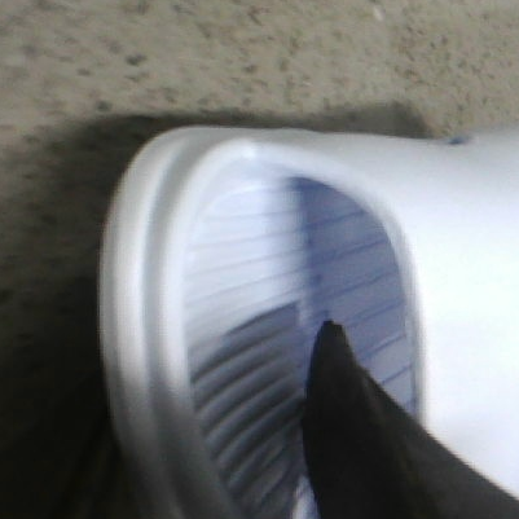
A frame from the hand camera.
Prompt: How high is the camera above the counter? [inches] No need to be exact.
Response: 4

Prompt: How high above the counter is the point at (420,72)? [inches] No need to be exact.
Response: 0

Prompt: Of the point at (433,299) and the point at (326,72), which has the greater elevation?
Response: point at (433,299)

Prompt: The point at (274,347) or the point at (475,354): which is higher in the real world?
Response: point at (475,354)

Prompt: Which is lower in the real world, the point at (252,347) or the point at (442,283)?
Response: point at (252,347)

